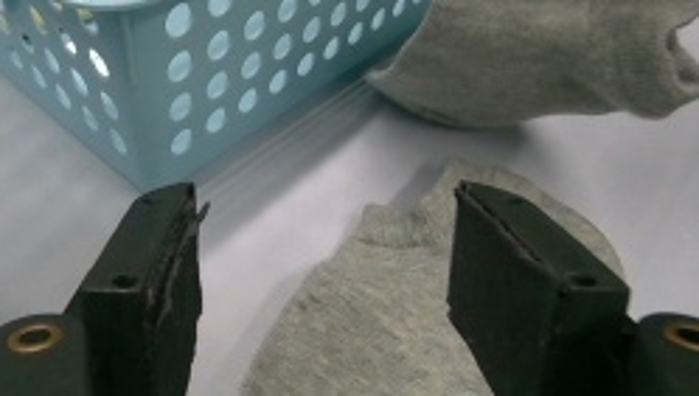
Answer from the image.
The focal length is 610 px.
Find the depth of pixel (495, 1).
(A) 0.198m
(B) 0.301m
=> (A) 0.198m
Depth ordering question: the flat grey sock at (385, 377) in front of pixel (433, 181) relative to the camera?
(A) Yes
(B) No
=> (A) Yes
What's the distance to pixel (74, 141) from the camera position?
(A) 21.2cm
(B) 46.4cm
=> (A) 21.2cm
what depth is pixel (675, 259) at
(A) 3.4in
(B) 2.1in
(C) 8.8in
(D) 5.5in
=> (C) 8.8in
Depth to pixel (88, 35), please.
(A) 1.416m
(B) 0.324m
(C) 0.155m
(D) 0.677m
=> (C) 0.155m
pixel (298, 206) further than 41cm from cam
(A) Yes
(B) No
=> (B) No
